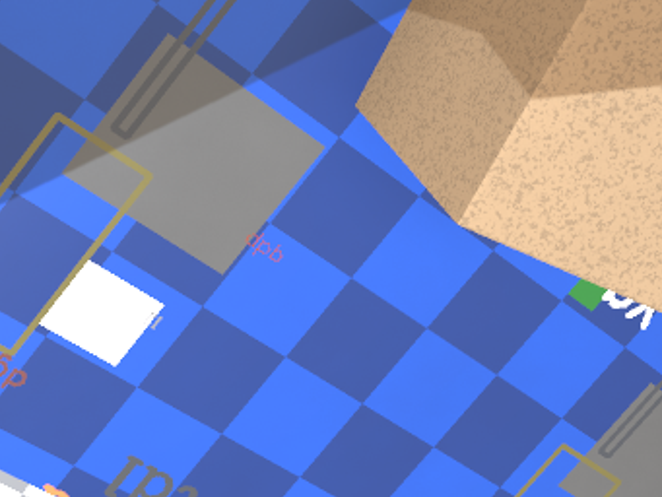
the spot at pixel <637, 280> camera depth: 27.0 cm
the box near <651, 16> range from camera: 24.0 cm
the spot at pixel <8, 274> z distance from camera: 32.8 cm
the spot at pixel <2, 74> depth (from camera): 30.3 cm
estimated depth of the spot at pixel <319, 115>: 33.1 cm
the spot at pixel <443, 340>/the spot at pixel <556, 20> closer to camera: The spot at pixel <556, 20>
the spot at pixel <350, 88> distance from viewpoint: 32.9 cm
